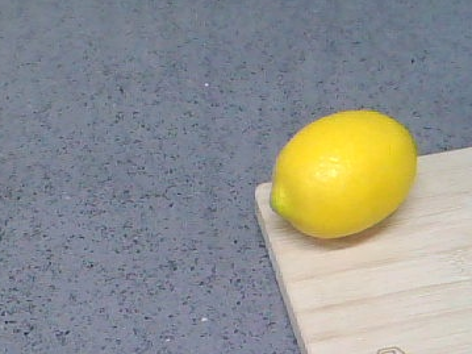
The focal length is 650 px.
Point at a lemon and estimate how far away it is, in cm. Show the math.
Location: (343, 173)
Edge pixels: (274, 174), (414, 174)
Apparent size = 414 − 274 = 140 px
True size ≈ 7.6 cm
Distance from the camera = focal length × true size / apparent size = 650 × 7.6 / 140 = 35.3 cm
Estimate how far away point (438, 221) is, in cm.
38.3
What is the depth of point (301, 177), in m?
0.338
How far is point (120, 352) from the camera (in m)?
0.359
